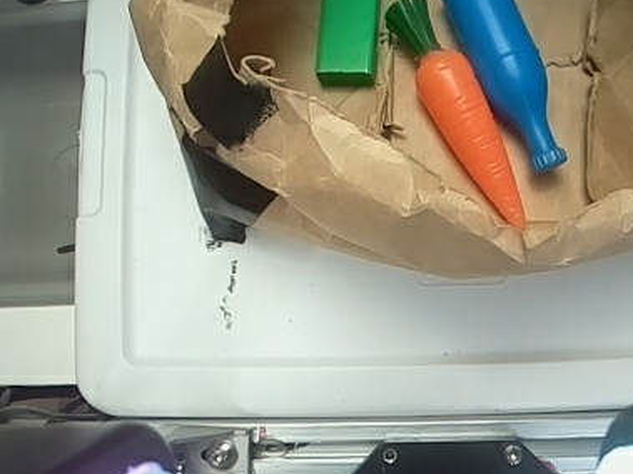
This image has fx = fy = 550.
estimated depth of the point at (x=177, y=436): 28.7 centimeters
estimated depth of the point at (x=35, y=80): 38.4 centimeters
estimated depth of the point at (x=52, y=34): 36.1 centimeters
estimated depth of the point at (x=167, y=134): 31.2 centimeters
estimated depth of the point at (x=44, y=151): 38.1 centimeters
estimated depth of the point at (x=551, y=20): 29.1 centimeters
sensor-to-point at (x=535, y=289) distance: 27.1 centimeters
